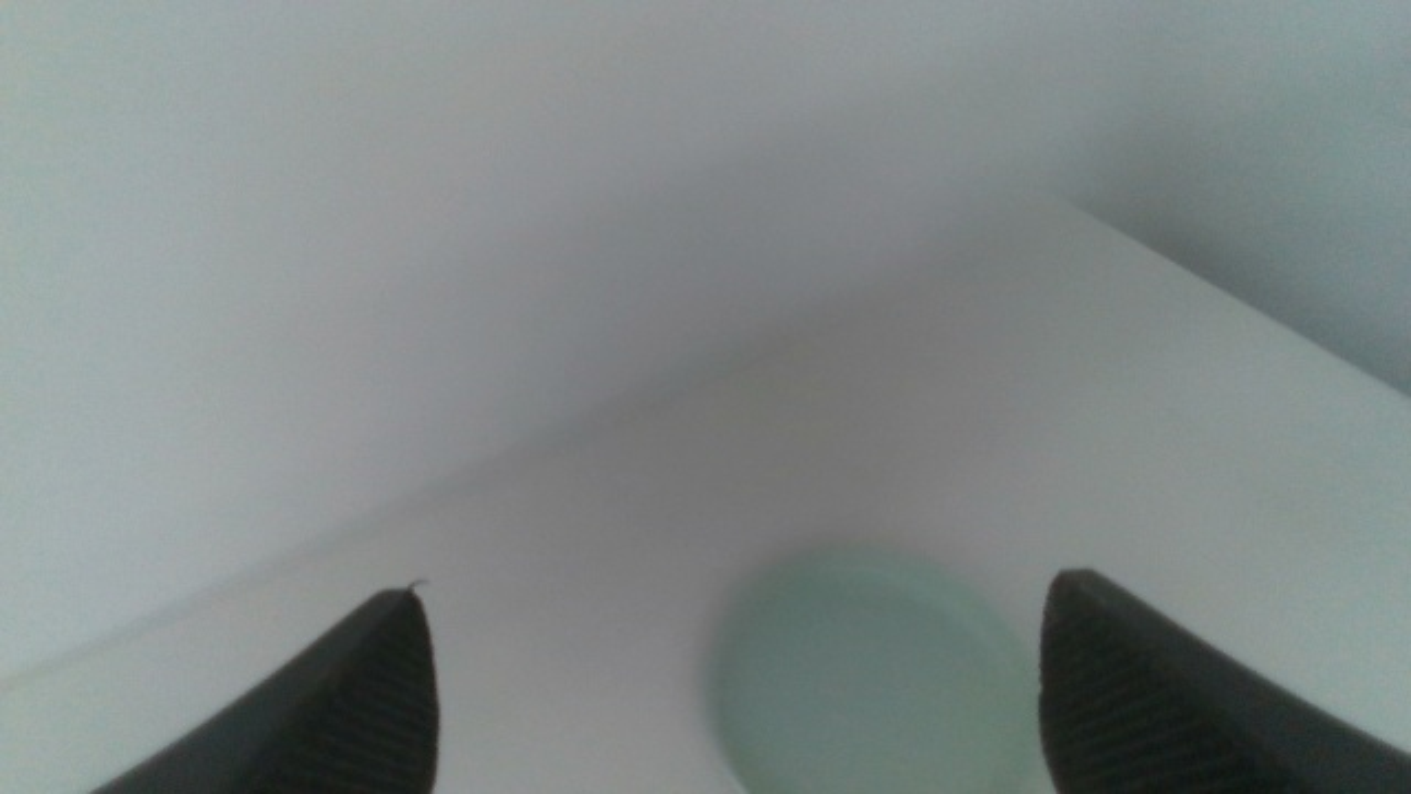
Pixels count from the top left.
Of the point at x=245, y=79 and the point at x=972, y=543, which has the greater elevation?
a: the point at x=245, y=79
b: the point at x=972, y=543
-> a
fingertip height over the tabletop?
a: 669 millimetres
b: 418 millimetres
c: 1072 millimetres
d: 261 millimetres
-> b
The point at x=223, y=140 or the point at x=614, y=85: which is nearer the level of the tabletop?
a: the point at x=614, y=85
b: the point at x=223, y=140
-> a
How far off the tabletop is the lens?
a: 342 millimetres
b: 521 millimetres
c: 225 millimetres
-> b
